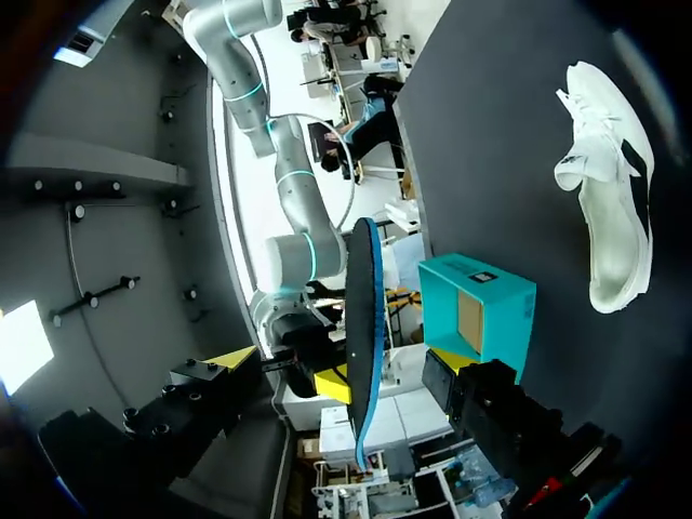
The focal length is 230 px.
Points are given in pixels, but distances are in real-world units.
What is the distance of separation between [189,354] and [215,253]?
1.429 m

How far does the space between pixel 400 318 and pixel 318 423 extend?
7.350 ft

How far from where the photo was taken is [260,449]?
7.817ft

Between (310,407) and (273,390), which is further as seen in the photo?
(273,390)

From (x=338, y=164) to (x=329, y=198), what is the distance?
1.050 m

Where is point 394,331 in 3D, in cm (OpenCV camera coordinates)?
(78.3, 103.4, 340.0)

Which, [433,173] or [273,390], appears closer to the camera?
[433,173]

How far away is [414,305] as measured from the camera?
109.26 inches

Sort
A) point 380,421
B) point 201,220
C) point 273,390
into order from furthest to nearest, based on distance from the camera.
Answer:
point 273,390 > point 201,220 > point 380,421

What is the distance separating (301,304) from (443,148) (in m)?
0.588

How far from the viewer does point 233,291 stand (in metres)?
2.935

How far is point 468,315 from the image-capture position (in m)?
0.633

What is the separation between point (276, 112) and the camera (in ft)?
8.880

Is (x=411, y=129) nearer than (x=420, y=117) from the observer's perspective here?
No

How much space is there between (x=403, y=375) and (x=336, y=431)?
3.975 ft

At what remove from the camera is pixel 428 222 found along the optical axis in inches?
33.71

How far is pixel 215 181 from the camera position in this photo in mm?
2568

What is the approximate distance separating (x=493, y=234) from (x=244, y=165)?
10.938 feet

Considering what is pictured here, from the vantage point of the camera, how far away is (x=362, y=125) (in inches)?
69.42

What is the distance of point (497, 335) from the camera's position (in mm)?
337

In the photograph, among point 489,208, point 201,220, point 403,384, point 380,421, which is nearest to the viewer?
point 489,208

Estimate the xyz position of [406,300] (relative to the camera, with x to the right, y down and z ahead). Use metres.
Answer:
(0.815, 0.460, 2.902)

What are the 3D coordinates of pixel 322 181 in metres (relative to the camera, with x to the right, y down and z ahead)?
(-0.287, -1.140, 2.954)
